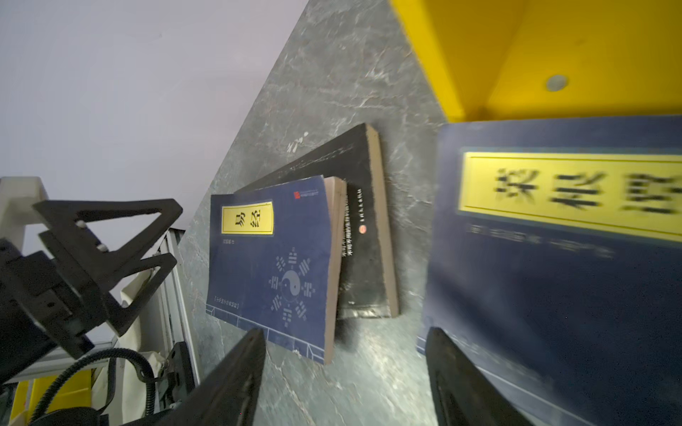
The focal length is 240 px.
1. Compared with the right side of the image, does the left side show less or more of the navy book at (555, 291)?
less
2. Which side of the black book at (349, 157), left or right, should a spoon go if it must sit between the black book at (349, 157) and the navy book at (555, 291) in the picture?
right
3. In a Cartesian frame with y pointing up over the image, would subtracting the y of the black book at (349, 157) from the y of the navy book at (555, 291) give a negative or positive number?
negative
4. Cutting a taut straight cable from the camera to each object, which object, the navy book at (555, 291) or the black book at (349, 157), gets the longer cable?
the black book
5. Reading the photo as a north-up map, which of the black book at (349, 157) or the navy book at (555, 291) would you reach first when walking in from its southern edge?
the navy book
